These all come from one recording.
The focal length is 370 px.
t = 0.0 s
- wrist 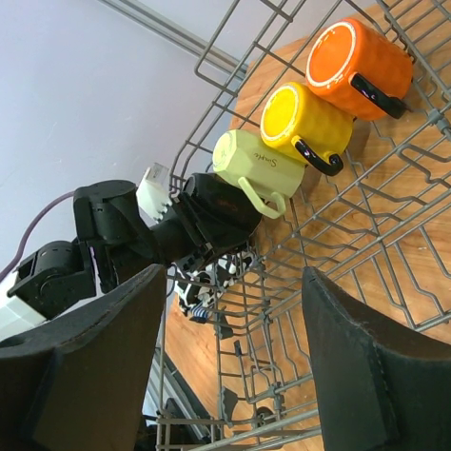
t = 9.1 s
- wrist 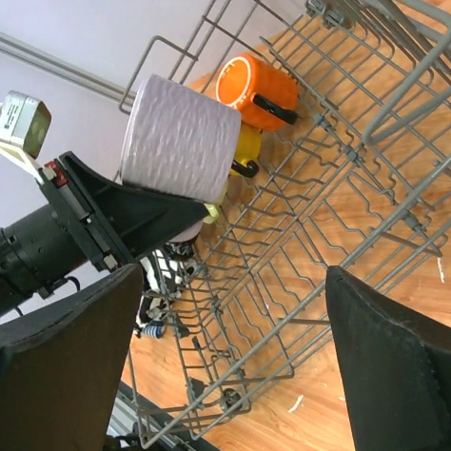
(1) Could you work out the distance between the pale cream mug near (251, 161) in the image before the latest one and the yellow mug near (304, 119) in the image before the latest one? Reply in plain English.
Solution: The estimated distance from the yellow mug near (304, 119) in the image before the latest one to the pale cream mug near (251, 161) in the image before the latest one is 3.7 in.
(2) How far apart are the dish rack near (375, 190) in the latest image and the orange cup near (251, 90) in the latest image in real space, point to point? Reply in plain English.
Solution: The actual distance between the dish rack near (375, 190) in the latest image and the orange cup near (251, 90) in the latest image is close to 8.0 in.
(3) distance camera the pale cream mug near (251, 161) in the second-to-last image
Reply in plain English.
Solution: The distance between the lens and the pale cream mug near (251, 161) in the second-to-last image is 19.1 in.
